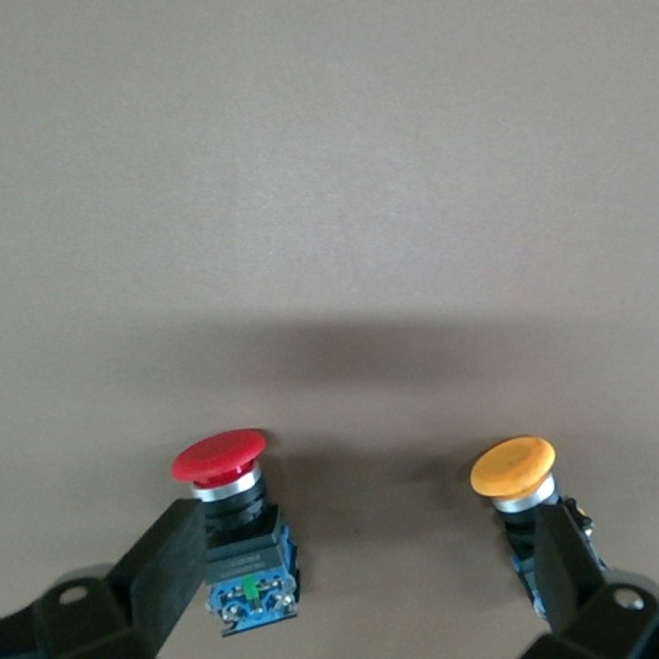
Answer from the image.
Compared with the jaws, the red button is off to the left.
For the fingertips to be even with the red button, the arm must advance 66 millimetres.
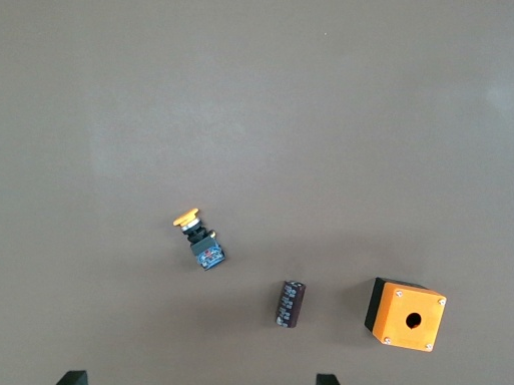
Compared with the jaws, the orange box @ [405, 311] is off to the right.
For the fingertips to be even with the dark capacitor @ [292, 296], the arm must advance 365 millimetres.
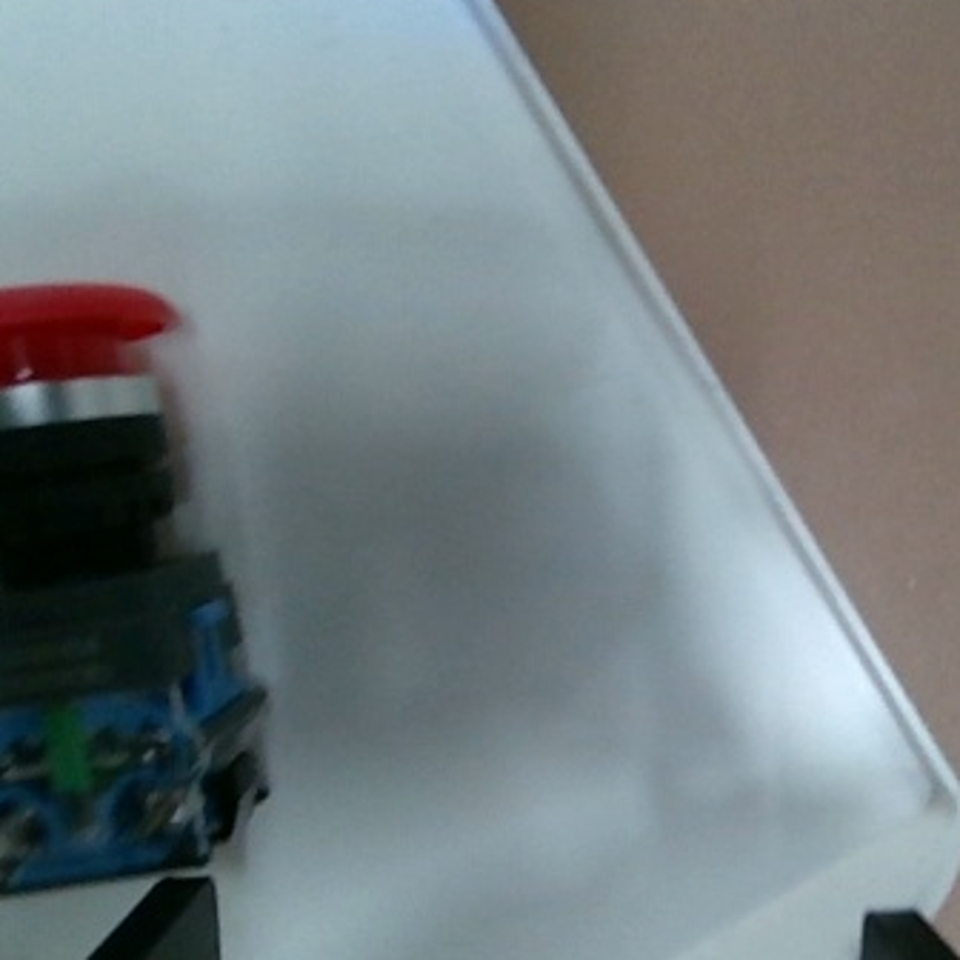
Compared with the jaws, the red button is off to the left.
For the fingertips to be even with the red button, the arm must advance 9 millimetres.
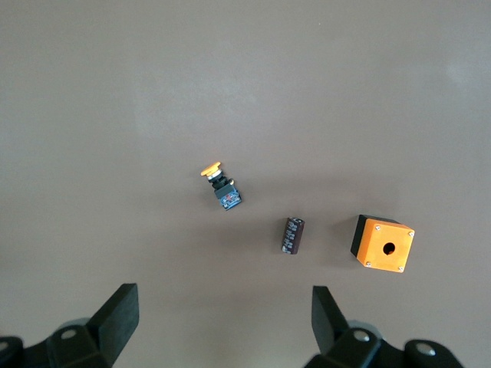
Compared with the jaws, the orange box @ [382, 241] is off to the right.
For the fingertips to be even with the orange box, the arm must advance 322 millimetres.
